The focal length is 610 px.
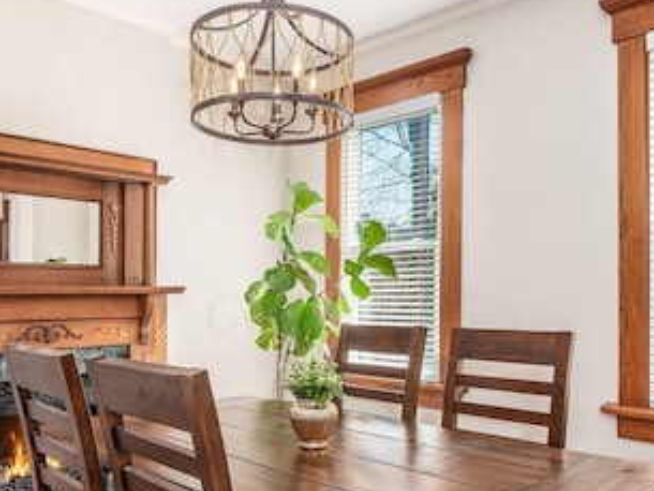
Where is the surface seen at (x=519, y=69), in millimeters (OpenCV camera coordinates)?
(1048, -927, 3392)

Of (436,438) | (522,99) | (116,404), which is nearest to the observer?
(116,404)

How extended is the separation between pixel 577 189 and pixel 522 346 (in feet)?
4.31

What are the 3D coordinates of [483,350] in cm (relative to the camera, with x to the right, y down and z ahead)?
(57, 39, 217)

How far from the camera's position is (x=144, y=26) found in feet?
12.9

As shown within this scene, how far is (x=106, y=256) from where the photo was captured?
3.52 metres

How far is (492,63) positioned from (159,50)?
6.66 ft

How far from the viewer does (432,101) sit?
3880mm

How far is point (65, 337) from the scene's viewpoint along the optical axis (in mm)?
3248

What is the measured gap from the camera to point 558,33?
128 inches

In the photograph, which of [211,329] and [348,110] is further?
[211,329]

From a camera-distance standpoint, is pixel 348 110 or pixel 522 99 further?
pixel 522 99

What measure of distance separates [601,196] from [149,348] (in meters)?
2.62

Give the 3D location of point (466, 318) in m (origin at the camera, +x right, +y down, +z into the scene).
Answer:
(0.81, 0.44, 3.48)

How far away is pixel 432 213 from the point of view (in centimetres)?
384

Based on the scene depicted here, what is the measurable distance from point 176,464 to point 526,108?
9.32 ft

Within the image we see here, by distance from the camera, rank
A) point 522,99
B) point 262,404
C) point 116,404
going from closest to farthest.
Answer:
point 116,404 < point 262,404 < point 522,99

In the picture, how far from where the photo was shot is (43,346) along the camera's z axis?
3.14 meters

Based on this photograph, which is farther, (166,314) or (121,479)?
(166,314)

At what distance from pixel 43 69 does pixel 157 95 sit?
0.69 metres

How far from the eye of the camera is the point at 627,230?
2.87m

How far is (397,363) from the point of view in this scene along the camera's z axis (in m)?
4.06

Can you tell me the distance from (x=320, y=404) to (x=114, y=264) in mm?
2183
